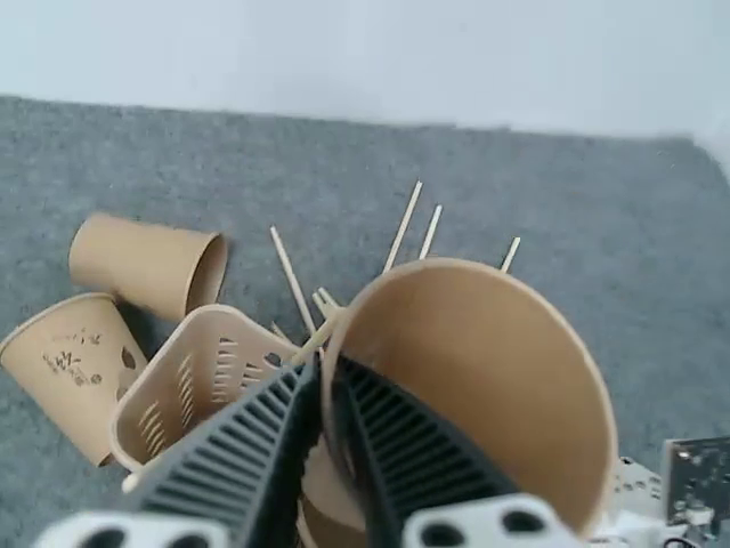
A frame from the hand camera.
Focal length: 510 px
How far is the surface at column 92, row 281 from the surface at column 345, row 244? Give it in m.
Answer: 0.19
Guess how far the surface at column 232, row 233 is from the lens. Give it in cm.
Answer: 40
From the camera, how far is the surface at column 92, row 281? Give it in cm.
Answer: 35
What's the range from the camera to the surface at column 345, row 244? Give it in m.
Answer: 0.43
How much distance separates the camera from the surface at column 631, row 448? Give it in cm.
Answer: 43
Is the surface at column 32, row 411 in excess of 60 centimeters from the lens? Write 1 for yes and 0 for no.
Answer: 0
